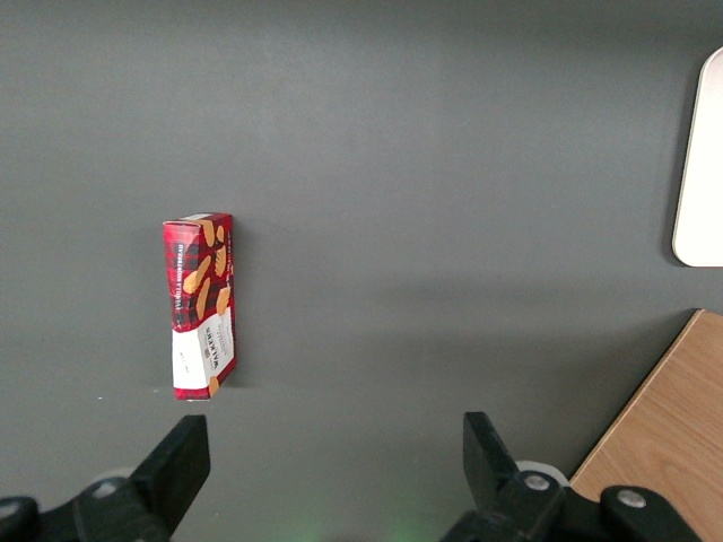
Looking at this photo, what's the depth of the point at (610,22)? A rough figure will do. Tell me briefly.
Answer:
The point at (610,22) sits 20 inches from the camera.
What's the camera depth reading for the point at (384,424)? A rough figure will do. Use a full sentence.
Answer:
The camera is separated from the point at (384,424) by 24 inches.
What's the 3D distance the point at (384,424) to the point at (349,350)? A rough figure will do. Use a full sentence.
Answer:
distance from the point at (384,424) to the point at (349,350) is roughly 5 inches
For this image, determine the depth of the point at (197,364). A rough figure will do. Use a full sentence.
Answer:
The picture puts the point at (197,364) at a depth of 19 inches.
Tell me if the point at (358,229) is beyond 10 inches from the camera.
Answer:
Yep
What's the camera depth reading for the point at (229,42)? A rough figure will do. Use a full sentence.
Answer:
Relative to the camera, the point at (229,42) sits at a depth of 19 inches.
